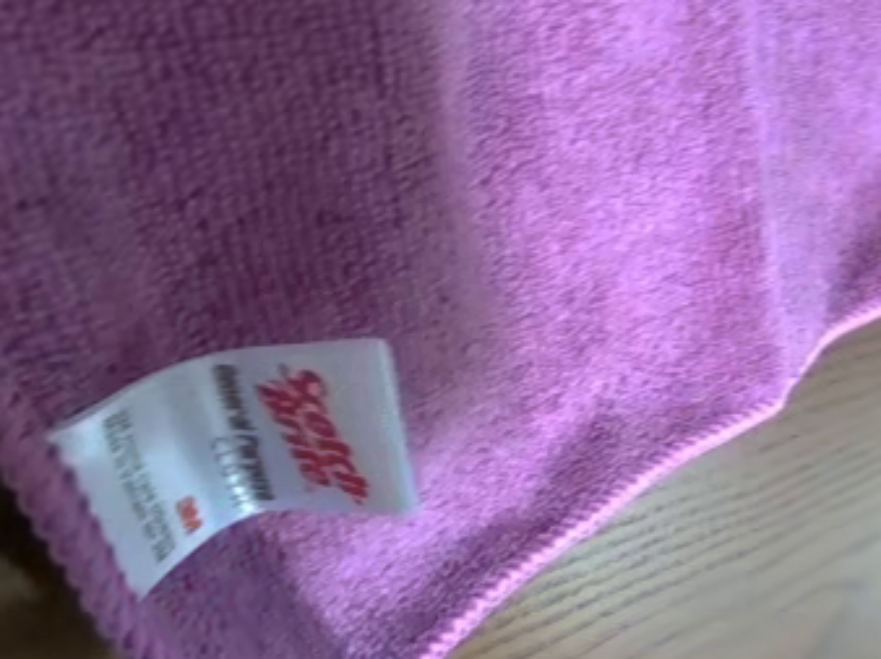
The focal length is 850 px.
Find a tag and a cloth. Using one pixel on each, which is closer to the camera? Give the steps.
Tag: at (254, 431), depth ≈ 8.5 cm
Cloth: at (585, 165), depth ≈ 12.2 cm
Compare the depths: 8.5 < 12.2
Closer: tag
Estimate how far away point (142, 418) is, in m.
0.08
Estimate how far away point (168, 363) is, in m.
0.09
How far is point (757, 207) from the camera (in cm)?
14.9
